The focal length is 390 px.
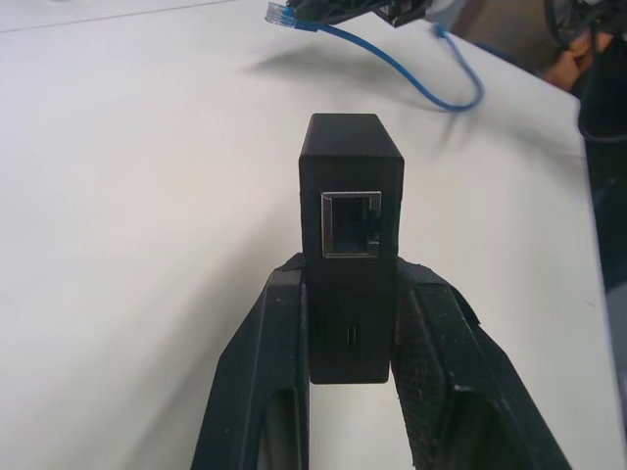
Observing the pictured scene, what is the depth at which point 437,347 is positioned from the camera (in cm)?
6.3

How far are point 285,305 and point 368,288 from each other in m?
0.019

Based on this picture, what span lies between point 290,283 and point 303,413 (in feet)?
0.084

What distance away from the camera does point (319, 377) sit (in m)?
0.091

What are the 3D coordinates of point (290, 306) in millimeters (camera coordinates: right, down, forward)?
(-4, 13, 71)

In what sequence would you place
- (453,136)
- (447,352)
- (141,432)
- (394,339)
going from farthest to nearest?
(453,136)
(141,432)
(394,339)
(447,352)

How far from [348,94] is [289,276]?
29.5cm

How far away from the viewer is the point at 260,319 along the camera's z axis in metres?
0.070

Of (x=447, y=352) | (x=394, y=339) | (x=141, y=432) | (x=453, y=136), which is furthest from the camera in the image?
(x=453, y=136)

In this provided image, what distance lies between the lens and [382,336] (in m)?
0.084

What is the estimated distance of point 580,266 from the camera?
11.10 inches

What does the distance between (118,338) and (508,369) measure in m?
0.138

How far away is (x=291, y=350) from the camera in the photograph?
0.063 metres

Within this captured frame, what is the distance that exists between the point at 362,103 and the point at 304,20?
0.274 ft

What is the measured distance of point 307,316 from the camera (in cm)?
7.9

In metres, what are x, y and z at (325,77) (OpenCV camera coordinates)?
(0.011, -0.145, 0.349)

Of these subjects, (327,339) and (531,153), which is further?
(531,153)

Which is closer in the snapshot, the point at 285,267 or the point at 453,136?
the point at 285,267

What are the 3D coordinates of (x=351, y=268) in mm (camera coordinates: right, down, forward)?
(8, 6, 79)

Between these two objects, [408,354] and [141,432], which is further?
[141,432]

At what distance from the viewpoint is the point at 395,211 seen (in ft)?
0.255

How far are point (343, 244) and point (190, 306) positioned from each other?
0.356ft

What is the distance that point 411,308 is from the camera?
74 millimetres
